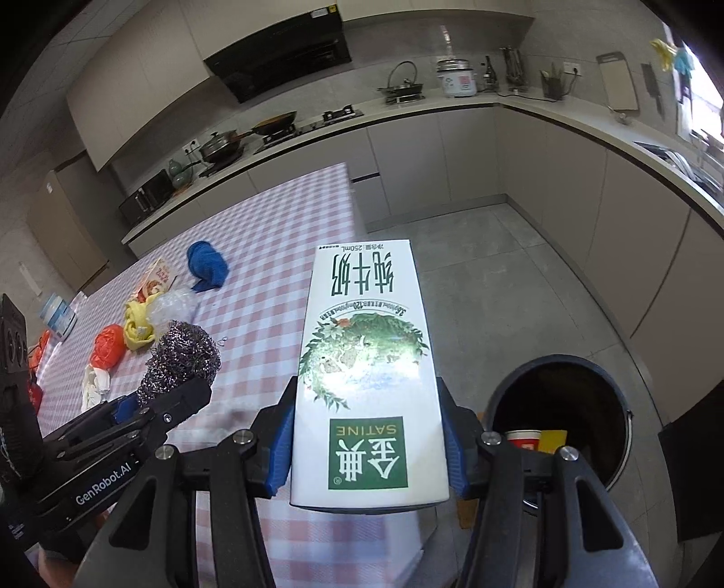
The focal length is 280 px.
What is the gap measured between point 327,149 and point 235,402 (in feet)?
5.281

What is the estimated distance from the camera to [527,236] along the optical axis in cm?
148.1

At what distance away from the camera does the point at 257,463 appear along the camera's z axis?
0.067m

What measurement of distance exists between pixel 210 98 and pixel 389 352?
2.421 meters

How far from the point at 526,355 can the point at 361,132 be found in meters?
1.461

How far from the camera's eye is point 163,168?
1.675 metres

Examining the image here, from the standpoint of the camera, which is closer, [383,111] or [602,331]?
[602,331]

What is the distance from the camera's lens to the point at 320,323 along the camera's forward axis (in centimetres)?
11.7

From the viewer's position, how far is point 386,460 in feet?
0.260

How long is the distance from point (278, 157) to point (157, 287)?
138.3 cm

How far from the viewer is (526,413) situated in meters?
0.428

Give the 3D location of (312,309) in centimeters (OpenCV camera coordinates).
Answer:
(-2.3, -0.1, 12.2)

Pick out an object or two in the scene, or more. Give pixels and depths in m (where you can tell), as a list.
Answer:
- white rag [95,387]
- kitchen counter [453,104]: 1.256 m
- dark round trash bin [561,407]: 0.397 m

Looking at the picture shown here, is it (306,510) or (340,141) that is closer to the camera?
(306,510)

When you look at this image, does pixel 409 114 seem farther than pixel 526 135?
Yes

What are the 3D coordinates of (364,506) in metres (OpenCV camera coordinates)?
(0.000, 0.059, 0.070)

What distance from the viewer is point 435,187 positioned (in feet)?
5.493

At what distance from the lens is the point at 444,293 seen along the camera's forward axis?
4.538 feet
